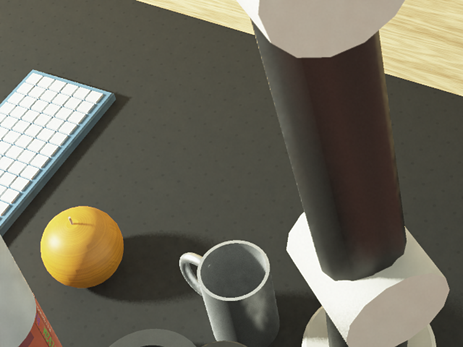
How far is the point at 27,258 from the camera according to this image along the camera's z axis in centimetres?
94.3

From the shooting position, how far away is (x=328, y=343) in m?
0.79

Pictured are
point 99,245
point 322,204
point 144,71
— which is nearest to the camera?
point 322,204

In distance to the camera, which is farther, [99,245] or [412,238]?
[99,245]

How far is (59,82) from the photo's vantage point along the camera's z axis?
1.10m

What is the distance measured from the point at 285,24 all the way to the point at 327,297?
30.2 centimetres

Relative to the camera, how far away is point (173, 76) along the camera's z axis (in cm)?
110.6

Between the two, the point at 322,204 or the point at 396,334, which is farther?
the point at 396,334

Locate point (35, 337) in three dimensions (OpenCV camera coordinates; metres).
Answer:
(-0.158, 0.132, 0.703)

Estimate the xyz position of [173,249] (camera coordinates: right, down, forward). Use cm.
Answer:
(-6.1, 8.1, 92.4)

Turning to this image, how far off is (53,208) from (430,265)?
1.589ft

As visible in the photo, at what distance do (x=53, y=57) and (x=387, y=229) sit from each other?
0.69 m

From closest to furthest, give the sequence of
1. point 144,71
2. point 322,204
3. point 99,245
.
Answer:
point 322,204
point 99,245
point 144,71

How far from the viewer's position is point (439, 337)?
0.81m

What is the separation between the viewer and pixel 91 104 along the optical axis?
1067mm

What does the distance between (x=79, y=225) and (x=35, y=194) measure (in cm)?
15.7

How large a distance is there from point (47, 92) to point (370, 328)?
59.3 centimetres

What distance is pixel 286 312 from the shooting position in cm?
85.4

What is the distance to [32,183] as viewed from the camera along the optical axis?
996 mm

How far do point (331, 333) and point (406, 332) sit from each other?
74mm

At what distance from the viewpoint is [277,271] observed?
88.7 cm

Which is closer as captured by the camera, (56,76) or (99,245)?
(99,245)

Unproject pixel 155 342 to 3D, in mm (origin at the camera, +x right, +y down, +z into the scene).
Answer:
(-72, 160, 824)
